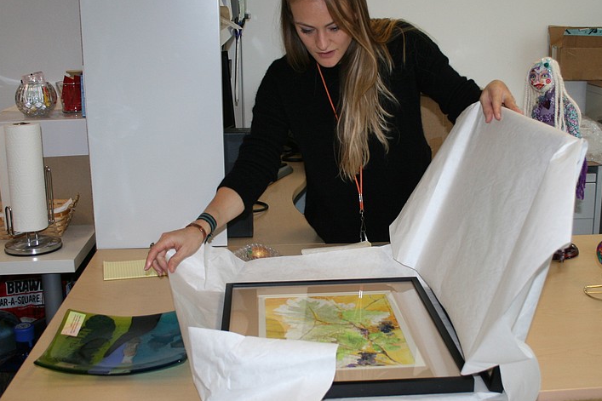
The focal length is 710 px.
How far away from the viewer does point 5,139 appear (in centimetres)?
175

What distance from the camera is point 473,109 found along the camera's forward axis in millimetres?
1306

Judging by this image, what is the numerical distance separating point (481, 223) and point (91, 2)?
1.05 m

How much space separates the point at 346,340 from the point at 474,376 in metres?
0.21

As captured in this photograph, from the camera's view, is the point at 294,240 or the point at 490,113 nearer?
the point at 490,113

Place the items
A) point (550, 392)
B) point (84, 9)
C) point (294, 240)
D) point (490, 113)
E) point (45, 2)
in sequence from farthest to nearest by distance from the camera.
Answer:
point (45, 2) → point (294, 240) → point (84, 9) → point (490, 113) → point (550, 392)

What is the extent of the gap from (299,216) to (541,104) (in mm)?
978

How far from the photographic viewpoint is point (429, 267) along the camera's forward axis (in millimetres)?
1265

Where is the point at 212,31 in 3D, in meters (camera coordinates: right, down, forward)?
(-0.20, -0.39, 1.67)

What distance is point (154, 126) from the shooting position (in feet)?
5.63

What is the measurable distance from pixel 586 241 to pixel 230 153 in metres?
1.00

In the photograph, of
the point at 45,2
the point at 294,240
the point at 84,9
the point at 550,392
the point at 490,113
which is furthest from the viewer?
the point at 45,2

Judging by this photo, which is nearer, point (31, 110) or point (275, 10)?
point (31, 110)

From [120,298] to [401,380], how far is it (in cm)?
69

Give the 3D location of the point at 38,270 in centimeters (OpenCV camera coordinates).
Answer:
(-66, 17, 185)

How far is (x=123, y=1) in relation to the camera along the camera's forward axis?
64.7 inches

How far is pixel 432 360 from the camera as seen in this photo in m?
1.04

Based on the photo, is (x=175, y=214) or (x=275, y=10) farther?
(x=275, y=10)

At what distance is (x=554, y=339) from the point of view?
1208mm

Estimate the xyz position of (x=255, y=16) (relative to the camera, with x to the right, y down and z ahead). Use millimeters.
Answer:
(-206, -836, 3250)

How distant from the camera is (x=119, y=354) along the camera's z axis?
1.18 m

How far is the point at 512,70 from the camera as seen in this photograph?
3.36 metres

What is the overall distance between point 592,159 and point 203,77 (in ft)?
6.01
